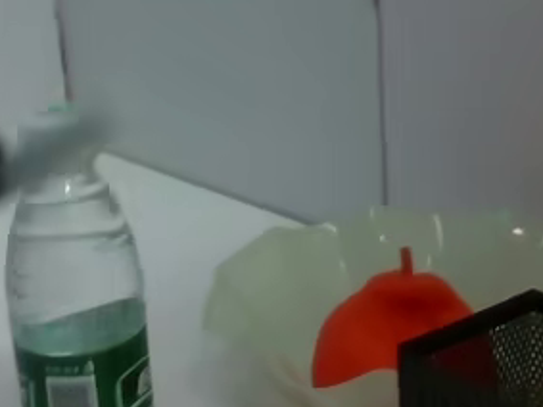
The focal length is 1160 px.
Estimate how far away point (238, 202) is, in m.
0.882
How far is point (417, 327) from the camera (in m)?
0.540
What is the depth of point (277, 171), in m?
0.841
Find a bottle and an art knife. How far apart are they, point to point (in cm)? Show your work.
Bottle: pixel (79, 363), depth ≈ 48.6 cm
Art knife: pixel (4, 177), depth ≈ 49.7 cm
Difference across the image ≈ 8.4 cm
Depth difference = 49.7 − 48.6 = 1.1 cm
Distance = √(difference across the image² + depth difference²) = √(8.4² + 1.1²) = 8.5 cm
